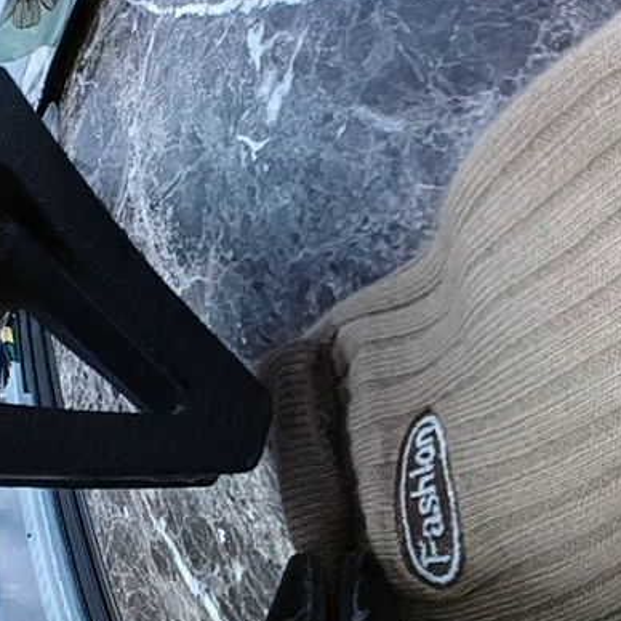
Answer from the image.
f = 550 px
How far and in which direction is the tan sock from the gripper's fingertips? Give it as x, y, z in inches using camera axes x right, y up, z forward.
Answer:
(1.3, 1.4, -1.2)
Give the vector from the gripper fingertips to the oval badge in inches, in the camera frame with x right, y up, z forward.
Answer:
(0.6, 0.8, -0.5)
